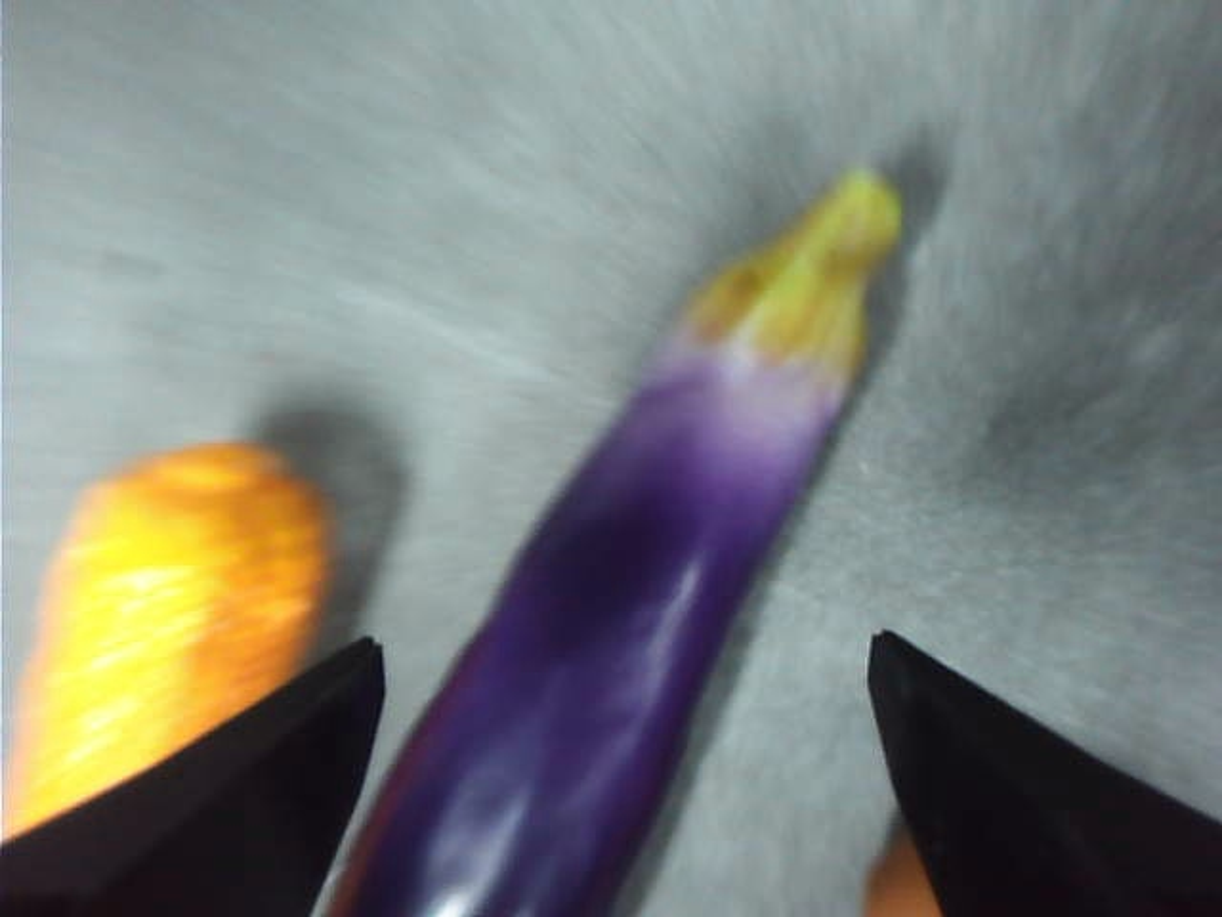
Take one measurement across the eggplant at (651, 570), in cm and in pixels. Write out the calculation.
True size ≈ 3.7 cm
Opposite edges: (542, 515), (735, 612)
Apparent size = sqrt((735 - 542)^2 + (612 - 515)^2) = 216 px
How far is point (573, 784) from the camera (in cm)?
12.7
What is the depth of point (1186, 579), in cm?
15.7
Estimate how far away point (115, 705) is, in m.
0.160
